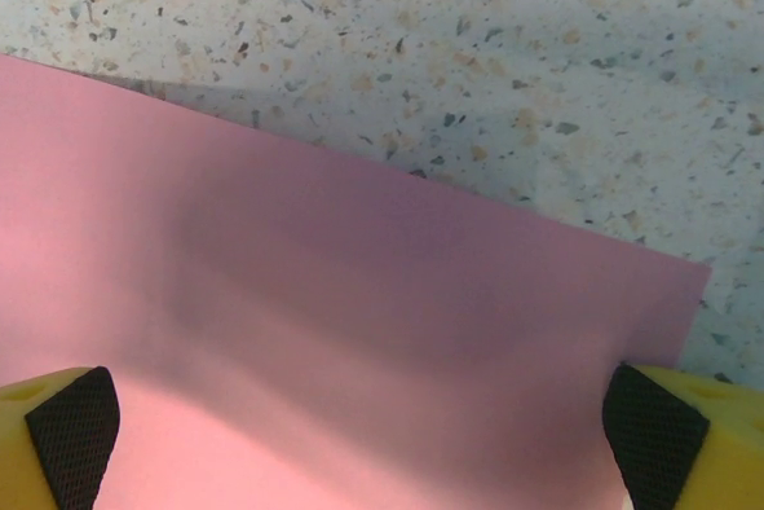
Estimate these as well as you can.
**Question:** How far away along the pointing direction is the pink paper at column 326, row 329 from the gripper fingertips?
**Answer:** 0.013 m

